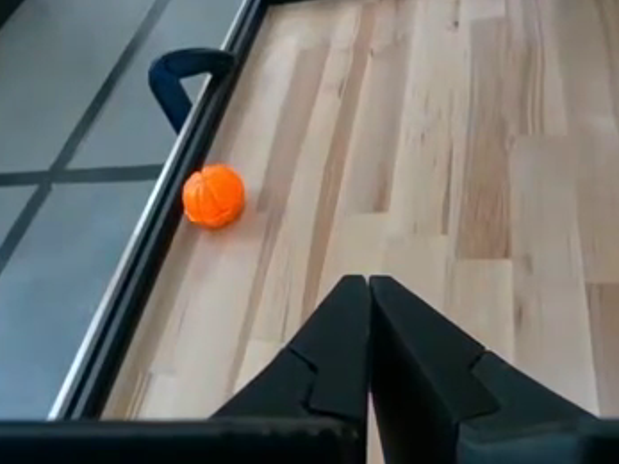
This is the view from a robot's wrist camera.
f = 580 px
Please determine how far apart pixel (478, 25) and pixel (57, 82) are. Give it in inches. Estimated: 92.6 inches.
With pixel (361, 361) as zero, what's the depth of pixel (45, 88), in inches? Around 95.1 inches deeper.
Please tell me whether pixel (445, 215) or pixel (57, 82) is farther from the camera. My answer is pixel (57, 82).
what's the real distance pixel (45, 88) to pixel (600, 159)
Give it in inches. Roughly 99.9 inches in a straight line.
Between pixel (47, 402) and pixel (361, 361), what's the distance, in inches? The distance is about 62.1 inches.
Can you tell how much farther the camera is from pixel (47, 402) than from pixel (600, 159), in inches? I'd say 40.7 inches.
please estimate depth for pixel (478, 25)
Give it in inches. Maybe 21.7 inches.
